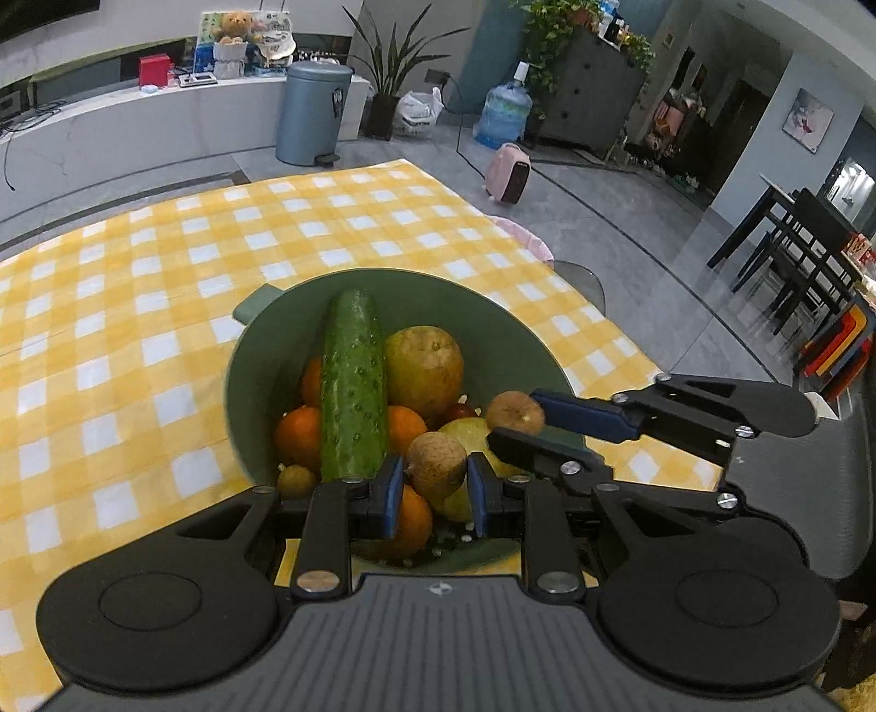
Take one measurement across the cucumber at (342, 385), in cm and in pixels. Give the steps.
True span ≈ 3.6 cm
Edge pixels: (319, 386), (385, 384)
Apparent span = √((385 - 319)² + (386 - 384)²) = 66 px
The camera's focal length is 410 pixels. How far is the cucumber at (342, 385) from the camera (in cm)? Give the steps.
Distance = focal length · true span / apparent span = 410 · 3.6 / 66 = 22.4 cm
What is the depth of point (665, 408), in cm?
15.9
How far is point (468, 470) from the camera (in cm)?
14.6
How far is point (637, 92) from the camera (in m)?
2.547
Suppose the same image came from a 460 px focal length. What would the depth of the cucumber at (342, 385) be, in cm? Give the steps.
Distance = focal length · true span / apparent span = 460 · 3.6 / 66 = 25.1 cm
